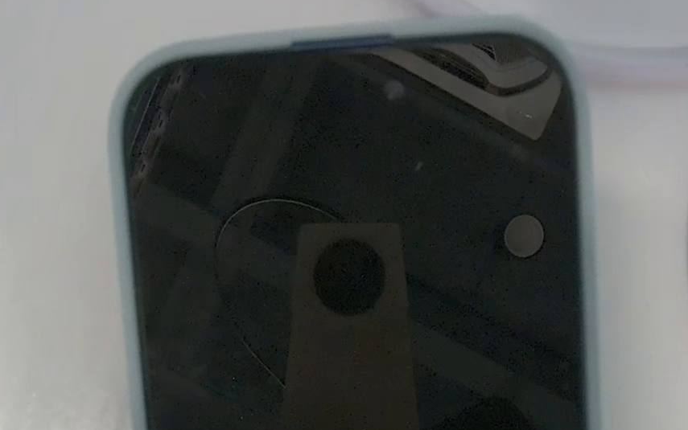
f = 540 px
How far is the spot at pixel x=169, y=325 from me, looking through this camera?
Approximately 8.1 cm.
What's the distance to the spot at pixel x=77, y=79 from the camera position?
Roughly 9.3 cm.
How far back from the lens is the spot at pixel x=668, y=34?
Maybe 9.3 cm.
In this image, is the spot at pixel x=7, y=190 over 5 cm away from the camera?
yes
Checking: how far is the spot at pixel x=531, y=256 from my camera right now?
The depth is 8.1 cm.
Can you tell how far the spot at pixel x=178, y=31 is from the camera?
I'd say 9.4 cm.
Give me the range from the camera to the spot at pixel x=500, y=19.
That's 9.1 cm.
